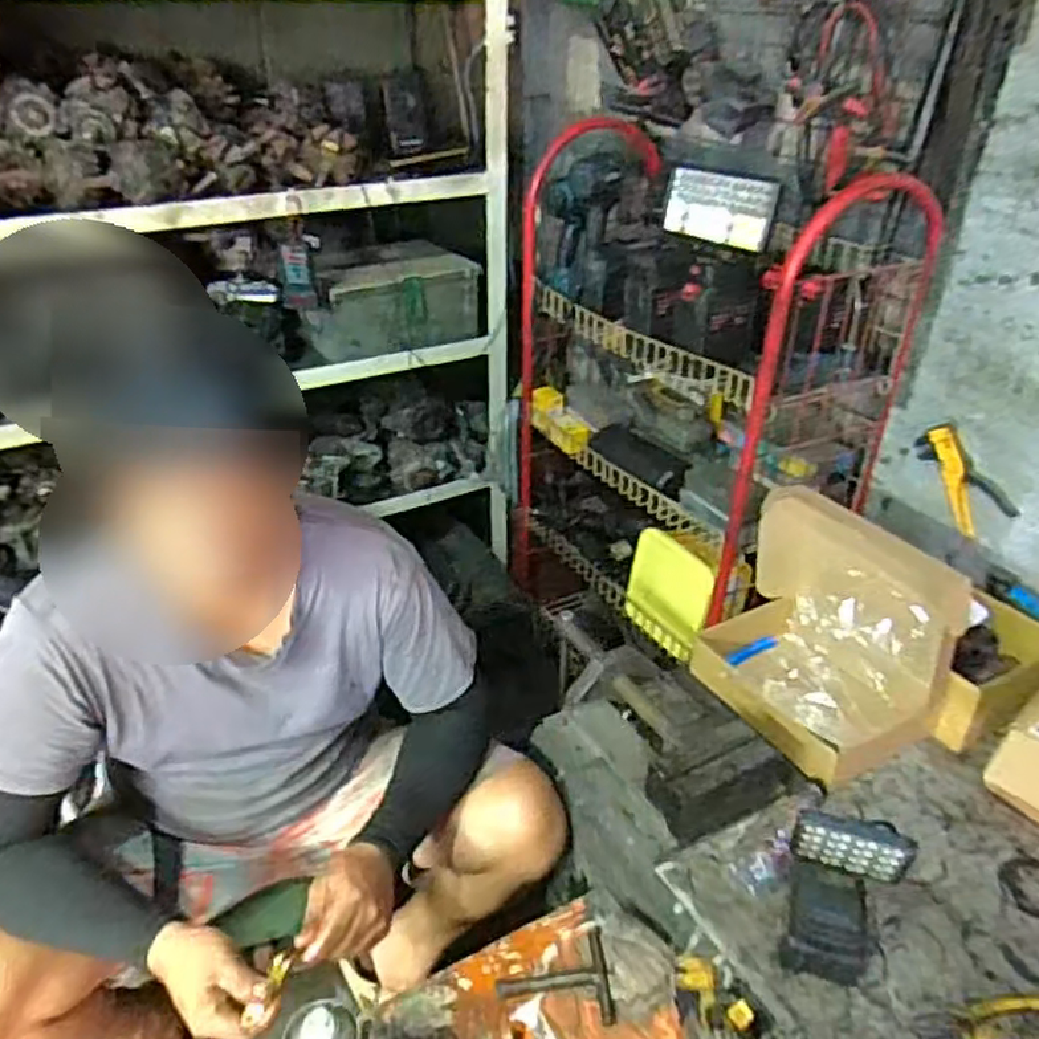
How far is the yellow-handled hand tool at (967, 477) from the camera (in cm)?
129.2
